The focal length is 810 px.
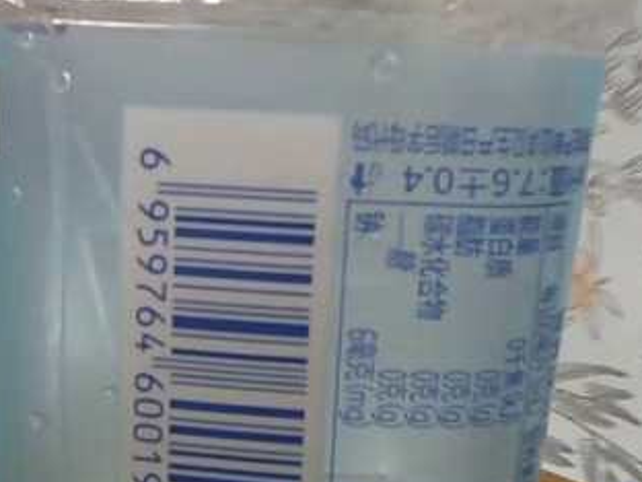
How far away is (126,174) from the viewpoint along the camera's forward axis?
5.4 centimetres

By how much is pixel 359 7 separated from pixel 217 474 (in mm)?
33

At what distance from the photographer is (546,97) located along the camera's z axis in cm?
5.6

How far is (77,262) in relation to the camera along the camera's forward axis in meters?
0.055

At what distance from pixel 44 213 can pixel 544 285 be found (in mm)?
36

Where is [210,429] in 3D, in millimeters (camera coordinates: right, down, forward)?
(-8, 13, 56)

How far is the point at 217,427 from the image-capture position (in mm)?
56

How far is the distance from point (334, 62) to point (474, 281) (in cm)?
1.8

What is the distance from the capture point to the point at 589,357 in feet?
0.776

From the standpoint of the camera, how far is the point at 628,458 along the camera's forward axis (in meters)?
0.238

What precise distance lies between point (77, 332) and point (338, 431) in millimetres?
19

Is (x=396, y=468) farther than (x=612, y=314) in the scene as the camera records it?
No

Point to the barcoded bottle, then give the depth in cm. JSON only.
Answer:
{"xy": [274, 332], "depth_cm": 5.6}

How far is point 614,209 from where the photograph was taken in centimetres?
23.7

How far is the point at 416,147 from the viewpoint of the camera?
5.5cm

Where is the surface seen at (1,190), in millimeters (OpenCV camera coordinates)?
(-23, -4, 56)
